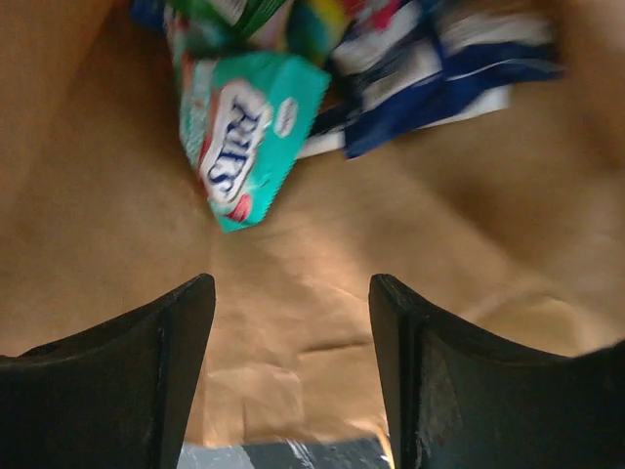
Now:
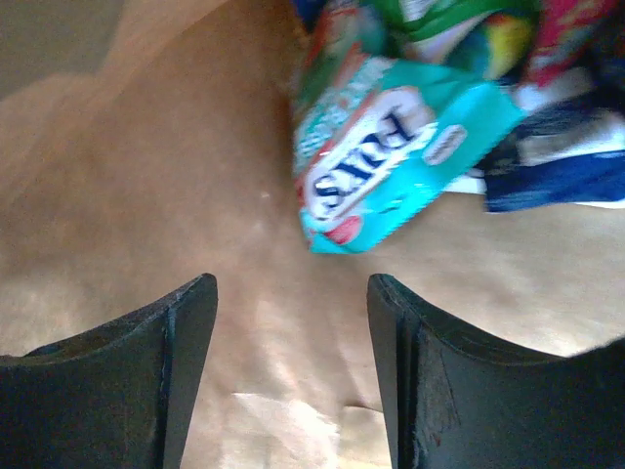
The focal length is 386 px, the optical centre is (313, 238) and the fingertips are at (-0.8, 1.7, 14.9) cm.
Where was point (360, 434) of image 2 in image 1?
[317, 371]
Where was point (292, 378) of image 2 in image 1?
[252, 346]
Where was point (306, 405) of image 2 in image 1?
[267, 365]
